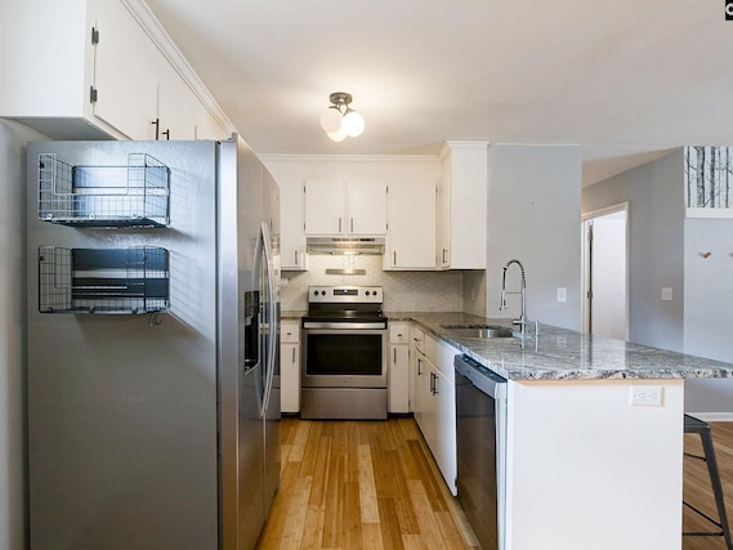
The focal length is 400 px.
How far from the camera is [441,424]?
2471 mm

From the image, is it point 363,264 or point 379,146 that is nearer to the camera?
point 379,146

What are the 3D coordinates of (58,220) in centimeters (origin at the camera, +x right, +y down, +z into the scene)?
(-106, -19, 132)

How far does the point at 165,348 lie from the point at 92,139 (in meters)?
0.93

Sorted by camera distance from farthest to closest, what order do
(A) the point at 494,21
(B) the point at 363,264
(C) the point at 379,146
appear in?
(B) the point at 363,264 > (C) the point at 379,146 > (A) the point at 494,21

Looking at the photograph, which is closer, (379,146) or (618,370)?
(618,370)

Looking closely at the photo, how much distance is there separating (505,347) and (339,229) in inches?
82.4

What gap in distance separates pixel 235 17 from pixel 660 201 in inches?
157

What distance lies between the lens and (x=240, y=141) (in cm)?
151

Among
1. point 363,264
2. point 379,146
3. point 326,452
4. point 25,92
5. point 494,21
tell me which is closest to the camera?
point 25,92

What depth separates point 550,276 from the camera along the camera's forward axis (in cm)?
346

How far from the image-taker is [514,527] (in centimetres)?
149

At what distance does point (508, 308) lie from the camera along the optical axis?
340 centimetres

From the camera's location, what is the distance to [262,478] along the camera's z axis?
6.12 ft

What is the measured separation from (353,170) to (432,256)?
1.10m

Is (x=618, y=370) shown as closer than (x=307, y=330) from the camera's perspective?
Yes

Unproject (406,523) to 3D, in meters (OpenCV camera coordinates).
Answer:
(0.20, 1.29, 2.05)

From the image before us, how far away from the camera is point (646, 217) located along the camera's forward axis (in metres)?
4.00

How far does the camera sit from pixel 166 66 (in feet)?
6.40

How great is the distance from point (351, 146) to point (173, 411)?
8.71 ft

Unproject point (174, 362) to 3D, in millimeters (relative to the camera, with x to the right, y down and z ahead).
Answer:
(-708, 323, 1430)

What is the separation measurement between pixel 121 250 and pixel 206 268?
0.31 meters

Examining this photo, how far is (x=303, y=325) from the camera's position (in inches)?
136
